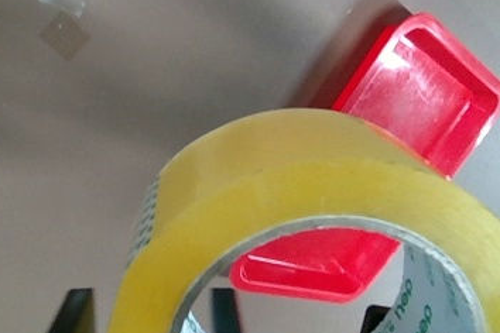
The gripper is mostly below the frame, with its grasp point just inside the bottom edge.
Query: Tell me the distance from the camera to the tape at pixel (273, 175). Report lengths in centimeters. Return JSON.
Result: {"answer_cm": 14.2}
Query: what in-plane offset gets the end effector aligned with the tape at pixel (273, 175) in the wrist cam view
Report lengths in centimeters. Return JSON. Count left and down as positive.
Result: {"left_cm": -3.2, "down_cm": -4.8}
